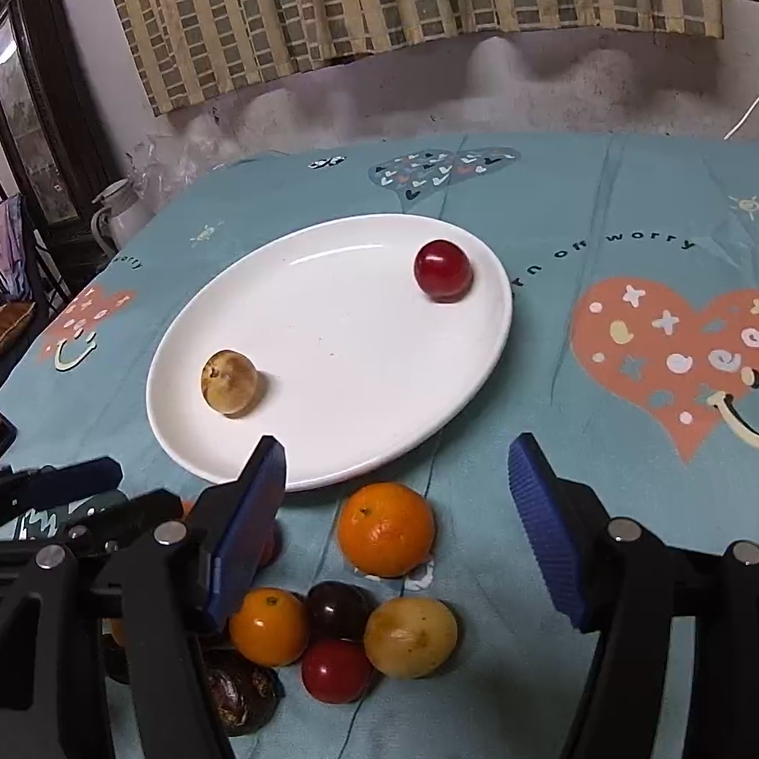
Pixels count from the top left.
Question: Counting items across the picture from one side, which side, right or left, should you count from for the smaller orange near (269, 628) to be counted before the red fruit near (444, 272)?
Answer: left

Question: Would pushing the smaller orange near (269, 628) to the right, as seen from the camera, move it toward the red fruit near (444, 272)?
Answer: yes

Question: A rope from the camera is just long enough to reach the brownish-yellow fruit near (229, 381). Would it reach the smaller orange near (269, 628) too?
Answer: yes

